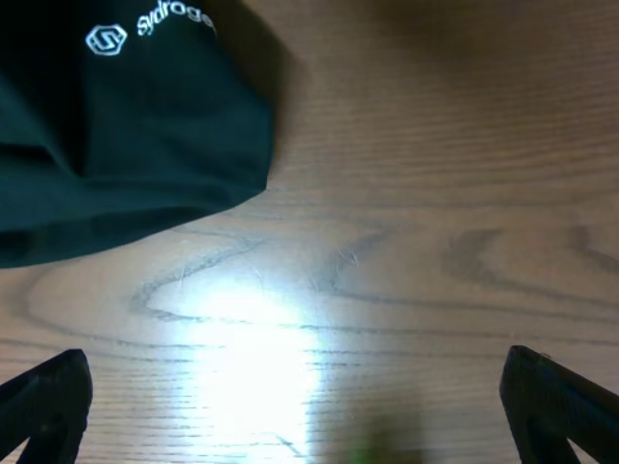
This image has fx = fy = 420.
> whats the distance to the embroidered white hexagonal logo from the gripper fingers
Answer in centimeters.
23.1
